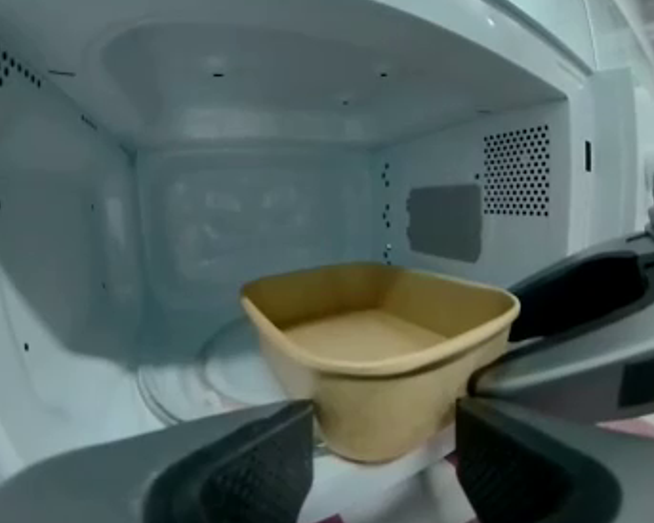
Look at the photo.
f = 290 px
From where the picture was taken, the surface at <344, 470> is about 104 mm away.
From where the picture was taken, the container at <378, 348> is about 145 mm away.
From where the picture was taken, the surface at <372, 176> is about 372 mm away.
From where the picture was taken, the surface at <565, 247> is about 148 mm away.
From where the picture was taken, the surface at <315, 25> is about 96 mm away.
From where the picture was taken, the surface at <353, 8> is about 84 mm away.
